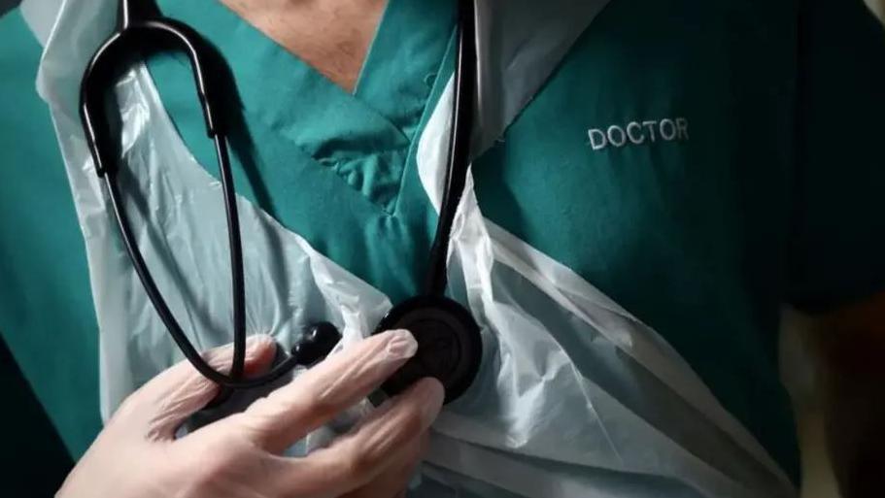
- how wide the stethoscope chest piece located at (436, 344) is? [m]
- Roughly 0.046 meters
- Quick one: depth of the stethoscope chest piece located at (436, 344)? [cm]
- Roughly 72.4 centimeters
